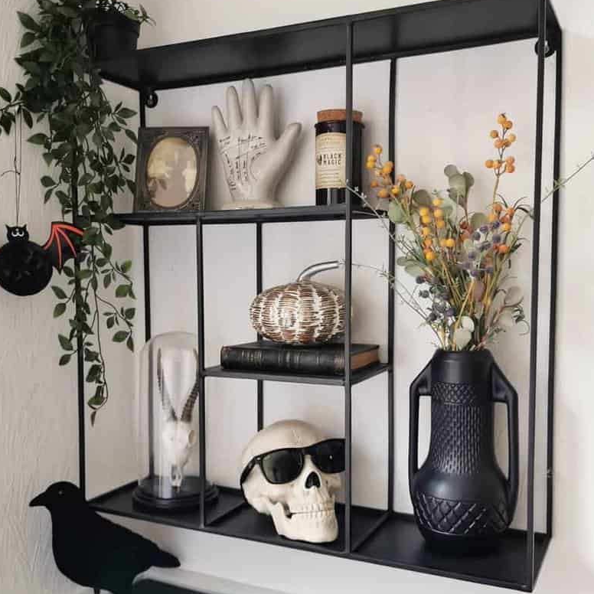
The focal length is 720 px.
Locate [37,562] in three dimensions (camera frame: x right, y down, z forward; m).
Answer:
(-0.51, 0.52, 1.40)

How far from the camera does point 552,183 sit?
1.25 meters

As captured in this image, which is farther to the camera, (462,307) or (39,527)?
(39,527)

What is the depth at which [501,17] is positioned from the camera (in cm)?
119

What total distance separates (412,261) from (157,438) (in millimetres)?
656

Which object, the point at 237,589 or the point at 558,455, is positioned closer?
the point at 558,455

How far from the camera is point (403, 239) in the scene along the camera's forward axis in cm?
134

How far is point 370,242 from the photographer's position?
1.41 meters

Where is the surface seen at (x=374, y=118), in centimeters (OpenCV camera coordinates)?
(15, -35, 140)

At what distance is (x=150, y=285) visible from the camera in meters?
1.65

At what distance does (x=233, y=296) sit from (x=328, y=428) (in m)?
0.35

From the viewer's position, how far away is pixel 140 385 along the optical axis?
1.53m

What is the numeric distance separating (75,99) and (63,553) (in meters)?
0.87

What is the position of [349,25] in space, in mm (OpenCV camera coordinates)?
(86, -445, 1173)

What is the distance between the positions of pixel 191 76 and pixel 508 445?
0.98 metres

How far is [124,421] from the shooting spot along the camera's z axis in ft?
5.39

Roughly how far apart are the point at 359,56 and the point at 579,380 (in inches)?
28.7

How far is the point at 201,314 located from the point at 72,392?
1.21ft

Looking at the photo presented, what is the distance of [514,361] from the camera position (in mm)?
1295

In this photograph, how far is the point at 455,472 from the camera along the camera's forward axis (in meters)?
1.16
